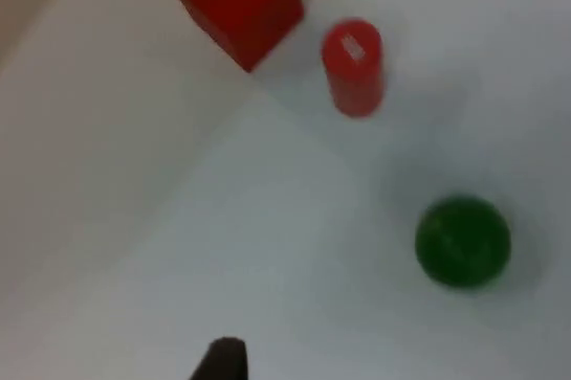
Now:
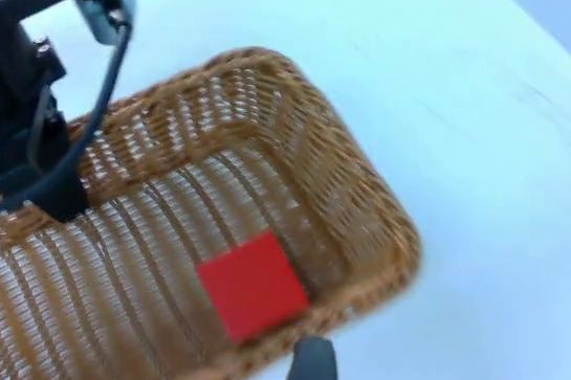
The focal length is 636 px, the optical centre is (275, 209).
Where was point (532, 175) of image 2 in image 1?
out of view
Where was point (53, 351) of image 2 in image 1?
out of view
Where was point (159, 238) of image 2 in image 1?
out of view
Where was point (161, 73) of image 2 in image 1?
out of view
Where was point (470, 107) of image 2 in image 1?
out of view
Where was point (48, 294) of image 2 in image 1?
out of view
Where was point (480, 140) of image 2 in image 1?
out of view
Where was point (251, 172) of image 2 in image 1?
out of view
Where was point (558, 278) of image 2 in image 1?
out of view
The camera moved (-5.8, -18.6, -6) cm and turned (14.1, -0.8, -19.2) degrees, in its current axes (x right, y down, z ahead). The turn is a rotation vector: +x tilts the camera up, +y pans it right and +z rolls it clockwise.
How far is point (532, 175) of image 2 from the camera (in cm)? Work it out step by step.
In image 1: out of view, so can't triangulate
Depth: about 55.4 cm
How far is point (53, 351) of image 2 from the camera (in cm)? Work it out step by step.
In image 1: out of view, so can't triangulate
Depth: about 49.5 cm
